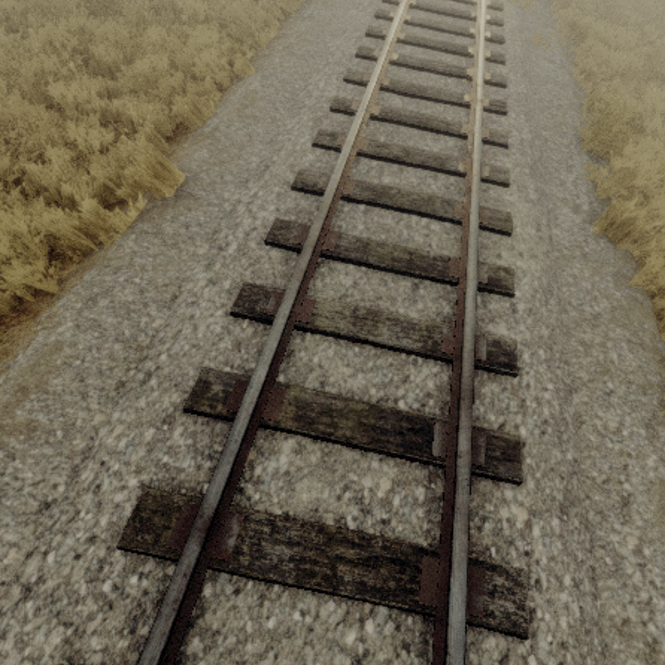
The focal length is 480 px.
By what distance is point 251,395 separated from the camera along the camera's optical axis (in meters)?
3.38

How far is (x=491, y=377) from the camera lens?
3945 mm

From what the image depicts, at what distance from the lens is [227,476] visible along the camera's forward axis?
9.77 ft

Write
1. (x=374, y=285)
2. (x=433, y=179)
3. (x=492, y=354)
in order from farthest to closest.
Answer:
(x=433, y=179)
(x=374, y=285)
(x=492, y=354)

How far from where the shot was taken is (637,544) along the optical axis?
127 inches

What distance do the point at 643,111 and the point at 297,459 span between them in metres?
9.26

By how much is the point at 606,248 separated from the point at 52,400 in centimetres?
587

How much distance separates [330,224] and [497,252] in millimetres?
1797

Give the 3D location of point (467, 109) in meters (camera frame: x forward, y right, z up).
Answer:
(7.23, 2.03, 3.29)

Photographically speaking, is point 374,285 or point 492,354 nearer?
point 492,354

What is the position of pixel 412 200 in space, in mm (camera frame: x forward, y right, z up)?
(5456, 917, 1472)

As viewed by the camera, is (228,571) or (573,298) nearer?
(228,571)

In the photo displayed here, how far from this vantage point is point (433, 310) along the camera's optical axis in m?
4.41

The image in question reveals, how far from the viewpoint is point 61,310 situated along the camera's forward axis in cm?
437

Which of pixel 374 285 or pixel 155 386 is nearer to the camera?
pixel 155 386

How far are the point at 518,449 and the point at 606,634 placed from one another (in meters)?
1.27

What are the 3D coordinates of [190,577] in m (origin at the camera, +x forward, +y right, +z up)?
(2.58, -0.78, -1.35)

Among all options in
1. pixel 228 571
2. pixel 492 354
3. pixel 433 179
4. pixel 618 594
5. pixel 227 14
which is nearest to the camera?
pixel 228 571

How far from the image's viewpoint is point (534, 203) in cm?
582

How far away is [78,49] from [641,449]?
9895mm

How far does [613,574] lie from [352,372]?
2.36m

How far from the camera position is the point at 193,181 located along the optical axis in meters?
5.69

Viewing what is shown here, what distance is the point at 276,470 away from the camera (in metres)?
3.27
